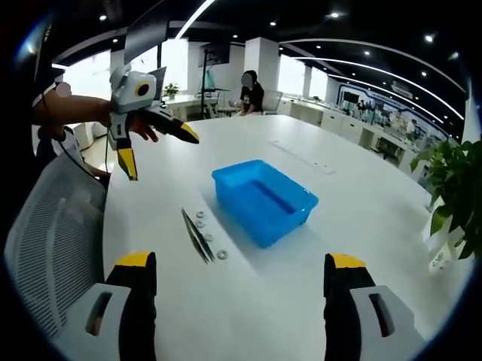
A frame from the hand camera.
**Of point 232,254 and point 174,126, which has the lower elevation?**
Point 232,254 is lower.

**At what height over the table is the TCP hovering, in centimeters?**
The drop is 8.6 centimetres.

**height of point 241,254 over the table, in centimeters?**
Its height is 0.0 centimetres.

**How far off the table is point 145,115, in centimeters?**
It's 16.7 centimetres up.

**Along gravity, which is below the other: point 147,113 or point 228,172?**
It's point 228,172.

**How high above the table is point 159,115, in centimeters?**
Its height is 16.4 centimetres.

